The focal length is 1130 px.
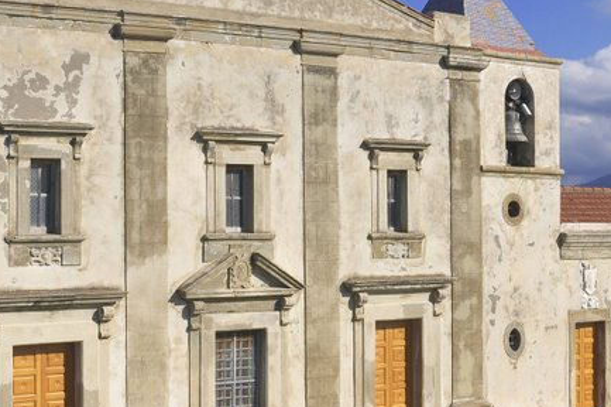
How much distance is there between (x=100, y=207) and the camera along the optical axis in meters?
17.5

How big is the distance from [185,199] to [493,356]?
7.60 meters

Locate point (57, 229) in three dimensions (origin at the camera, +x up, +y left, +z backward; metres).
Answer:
(-0.40, 3.83, -17.18)

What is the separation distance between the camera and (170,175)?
1821 centimetres

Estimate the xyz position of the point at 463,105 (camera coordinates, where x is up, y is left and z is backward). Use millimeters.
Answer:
(1890, -3033, -21974)

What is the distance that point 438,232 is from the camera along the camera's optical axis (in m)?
21.5

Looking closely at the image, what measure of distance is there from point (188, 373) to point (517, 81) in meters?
9.79

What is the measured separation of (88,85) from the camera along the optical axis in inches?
688

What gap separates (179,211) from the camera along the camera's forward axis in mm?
18304

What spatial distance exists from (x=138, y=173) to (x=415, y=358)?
678 centimetres

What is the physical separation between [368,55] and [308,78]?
1.50 meters

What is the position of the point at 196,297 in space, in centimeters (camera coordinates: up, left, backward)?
(-152, 177, -1817)

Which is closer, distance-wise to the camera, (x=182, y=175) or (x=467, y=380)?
(x=182, y=175)

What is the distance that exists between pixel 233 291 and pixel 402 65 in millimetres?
5642

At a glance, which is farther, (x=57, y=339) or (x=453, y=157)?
(x=453, y=157)

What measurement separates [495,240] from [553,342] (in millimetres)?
2605

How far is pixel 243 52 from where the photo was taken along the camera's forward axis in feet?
62.8

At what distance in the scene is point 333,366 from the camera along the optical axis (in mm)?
19817

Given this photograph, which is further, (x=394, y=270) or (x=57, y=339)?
(x=394, y=270)

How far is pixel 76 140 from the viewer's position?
56.6 feet

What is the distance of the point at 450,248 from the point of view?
21.7 m
